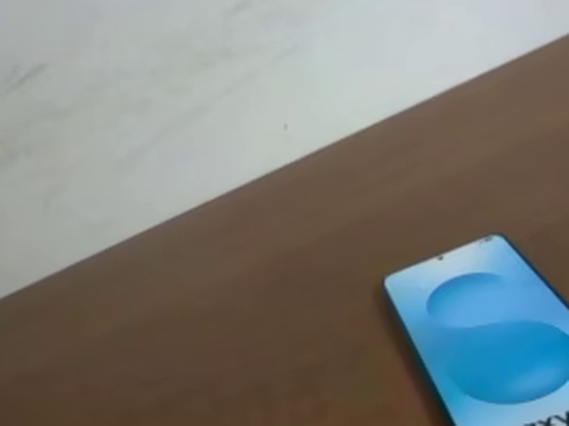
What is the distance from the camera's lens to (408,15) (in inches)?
24.59

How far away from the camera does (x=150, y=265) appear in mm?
563

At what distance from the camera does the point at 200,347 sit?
1.425 feet

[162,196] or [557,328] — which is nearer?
[557,328]

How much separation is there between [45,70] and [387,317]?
1.158 feet

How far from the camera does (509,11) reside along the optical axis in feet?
2.125

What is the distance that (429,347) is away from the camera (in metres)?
0.357

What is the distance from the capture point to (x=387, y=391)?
347mm

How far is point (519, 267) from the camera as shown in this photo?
0.385 m

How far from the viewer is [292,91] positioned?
2.041 feet

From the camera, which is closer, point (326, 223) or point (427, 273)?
point (427, 273)

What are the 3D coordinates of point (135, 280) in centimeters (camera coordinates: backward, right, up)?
(-55.0, -12.3, -5.5)

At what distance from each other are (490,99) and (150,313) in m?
0.335

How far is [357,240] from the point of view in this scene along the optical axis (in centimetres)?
48.3

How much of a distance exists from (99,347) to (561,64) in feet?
1.463

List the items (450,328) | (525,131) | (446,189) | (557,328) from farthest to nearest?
(525,131)
(446,189)
(450,328)
(557,328)

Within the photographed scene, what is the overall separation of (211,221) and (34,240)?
0.168 meters

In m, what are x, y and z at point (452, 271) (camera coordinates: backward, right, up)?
(-0.402, 0.094, -0.034)

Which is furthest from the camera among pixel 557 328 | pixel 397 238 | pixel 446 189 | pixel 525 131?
pixel 525 131

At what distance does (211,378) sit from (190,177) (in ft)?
0.867

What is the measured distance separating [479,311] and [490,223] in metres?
0.096

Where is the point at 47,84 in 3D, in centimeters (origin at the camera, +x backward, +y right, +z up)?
(-56.4, -20.0, 10.7)

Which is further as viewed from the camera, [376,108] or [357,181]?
[376,108]
